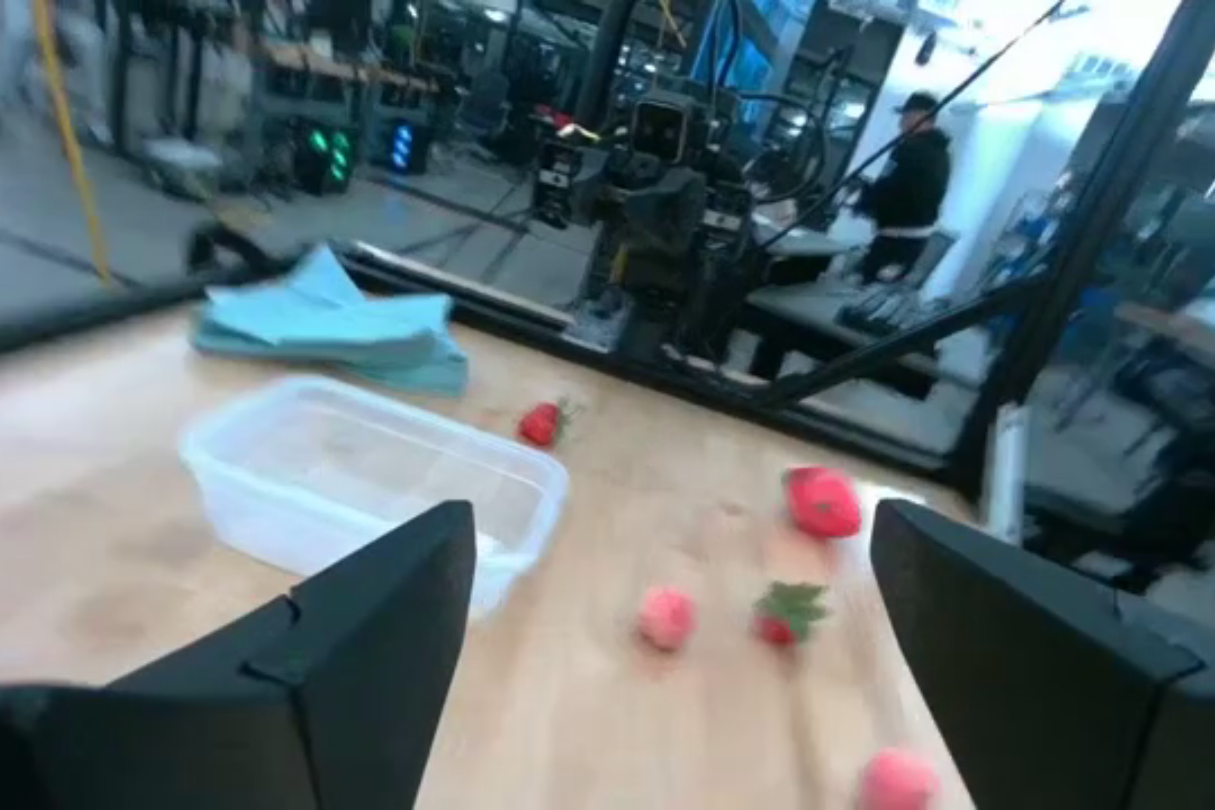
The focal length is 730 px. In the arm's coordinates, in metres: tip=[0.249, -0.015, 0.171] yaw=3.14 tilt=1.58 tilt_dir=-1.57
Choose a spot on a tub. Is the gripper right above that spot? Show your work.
Tub: pixel (363, 487)
Going straight down, the gripper lands: below the image
Offset right in the image ≈ -0.114 m
Offset up in the image ≈ 0.292 m
Image right, in the arm's axes = (cos(yaw), sin(yaw)) = (cos(3.14), sin(3.14)) = (-1.000, 0.002)
Image up, in the arm's axes = (-sin(yaw), cos(yaw)) = (-0.002, -1.000)
Move = offset right × image right + offset up × image up = -0.114 × (-1.000, 0.002) + 0.292 × (-0.002, -1.000) = (0.113, -0.292) m
Goal = tip + move = (0.249, -0.015) + (0.113, -0.292) = (0.362, -0.307) m
Distance to move = √(0.113² + (-0.292)²) = 0.313 m
Lined up (within 0.02 m)? 0.313 ≥ 0.02, so no
